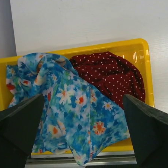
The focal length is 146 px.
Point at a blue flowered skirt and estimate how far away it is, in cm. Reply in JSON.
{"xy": [70, 116], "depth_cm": 28.8}
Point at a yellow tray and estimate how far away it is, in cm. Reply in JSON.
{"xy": [140, 52], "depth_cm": 33.3}
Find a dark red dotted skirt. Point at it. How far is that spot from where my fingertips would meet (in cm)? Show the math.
Where the fingertips would meet: at (82, 96), depth ~ 14.9 cm
Dark red dotted skirt: at (111, 73), depth ~ 34.7 cm
Forward = object depth - fingertip depth = 34.7 - 14.9 = 19.8 cm
Right of the fingertips ~ 6.1 cm
Down from the fingertips ~ -3.4 cm
Total distance = sqrt(forward**2 + right**2 + down**2) = sqrt(19.8**2 + 6.1**2 + (-3.4)**2) = 21.0 cm
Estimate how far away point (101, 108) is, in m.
0.30
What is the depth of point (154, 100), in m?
0.37
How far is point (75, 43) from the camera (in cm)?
40.1
